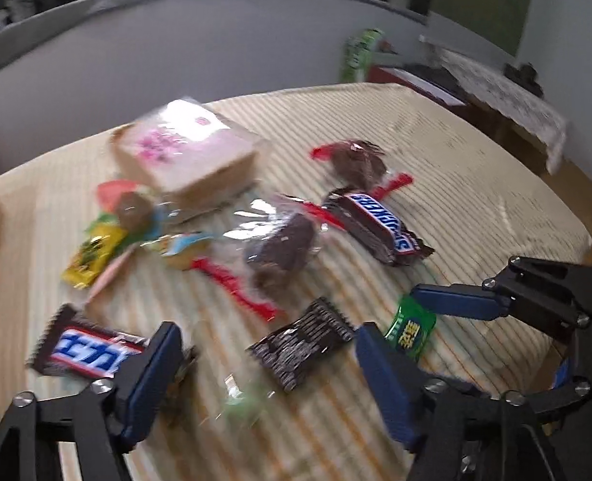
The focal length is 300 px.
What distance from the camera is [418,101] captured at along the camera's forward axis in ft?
1.434

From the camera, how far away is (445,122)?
0.394 meters

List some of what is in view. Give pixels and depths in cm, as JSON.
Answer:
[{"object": "black packet", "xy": [304, 345], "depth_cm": 13.7}, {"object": "pale green candy", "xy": [246, 403], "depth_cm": 12.0}, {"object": "yellow packet", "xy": [92, 253], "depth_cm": 15.6}]

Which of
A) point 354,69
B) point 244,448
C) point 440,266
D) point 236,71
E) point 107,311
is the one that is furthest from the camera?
point 354,69

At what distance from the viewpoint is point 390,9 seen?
80.9 centimetres

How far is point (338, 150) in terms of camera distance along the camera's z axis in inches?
9.23

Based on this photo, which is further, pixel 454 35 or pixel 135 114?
pixel 454 35

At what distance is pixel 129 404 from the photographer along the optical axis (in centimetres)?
6.1

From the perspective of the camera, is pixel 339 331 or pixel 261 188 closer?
pixel 339 331

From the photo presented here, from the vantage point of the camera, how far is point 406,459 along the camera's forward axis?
0.106m

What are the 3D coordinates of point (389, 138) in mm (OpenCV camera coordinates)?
(111, -120, 323)

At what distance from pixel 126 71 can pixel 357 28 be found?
0.748 meters

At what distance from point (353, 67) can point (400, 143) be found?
0.741 m

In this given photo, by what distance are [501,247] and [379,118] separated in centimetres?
23.1

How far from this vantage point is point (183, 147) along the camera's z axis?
19.9 centimetres

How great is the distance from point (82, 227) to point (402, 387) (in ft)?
0.725

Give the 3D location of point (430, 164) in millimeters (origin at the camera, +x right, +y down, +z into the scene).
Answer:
(149, -83, 295)

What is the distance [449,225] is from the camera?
0.746 feet
